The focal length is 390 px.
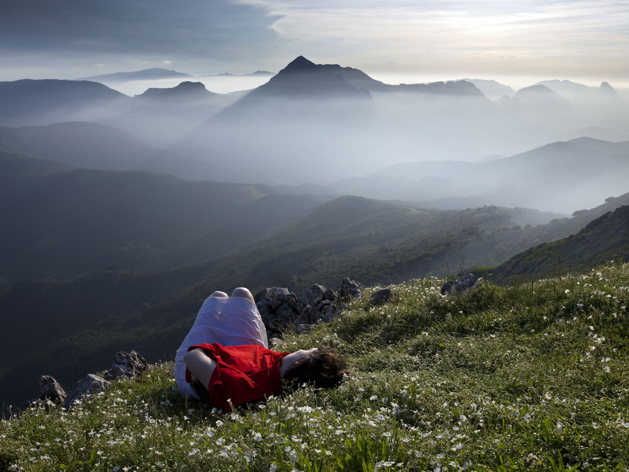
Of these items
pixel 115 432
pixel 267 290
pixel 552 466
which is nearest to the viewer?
pixel 552 466

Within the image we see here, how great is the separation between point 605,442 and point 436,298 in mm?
5968

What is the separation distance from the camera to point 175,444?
3.76m

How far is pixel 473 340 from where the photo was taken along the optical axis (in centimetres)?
674

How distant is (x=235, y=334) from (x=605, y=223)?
175 ft

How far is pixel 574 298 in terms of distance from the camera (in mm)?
7247

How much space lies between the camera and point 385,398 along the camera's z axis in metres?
4.35

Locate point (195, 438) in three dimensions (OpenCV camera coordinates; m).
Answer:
(-1.14, 1.94, 3.77)

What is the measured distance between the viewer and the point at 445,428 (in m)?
3.87

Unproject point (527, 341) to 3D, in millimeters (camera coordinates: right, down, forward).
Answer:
(3516, 1757, 6380)

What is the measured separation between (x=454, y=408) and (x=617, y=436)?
4.95ft

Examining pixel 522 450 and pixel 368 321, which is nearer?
pixel 522 450

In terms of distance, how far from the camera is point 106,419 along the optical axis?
17.6ft

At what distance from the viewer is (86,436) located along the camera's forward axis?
4.92 m

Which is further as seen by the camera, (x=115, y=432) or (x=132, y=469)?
(x=115, y=432)

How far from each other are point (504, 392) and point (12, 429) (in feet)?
21.1

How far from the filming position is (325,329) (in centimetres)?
944

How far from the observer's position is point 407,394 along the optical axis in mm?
4686

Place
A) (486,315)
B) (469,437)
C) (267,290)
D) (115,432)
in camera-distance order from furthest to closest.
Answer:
(267,290) → (486,315) → (115,432) → (469,437)

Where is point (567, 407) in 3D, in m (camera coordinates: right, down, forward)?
(2.52, 1.71, 3.84)

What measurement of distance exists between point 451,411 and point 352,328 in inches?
188

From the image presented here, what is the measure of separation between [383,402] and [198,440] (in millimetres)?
2092

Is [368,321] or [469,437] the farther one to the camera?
[368,321]
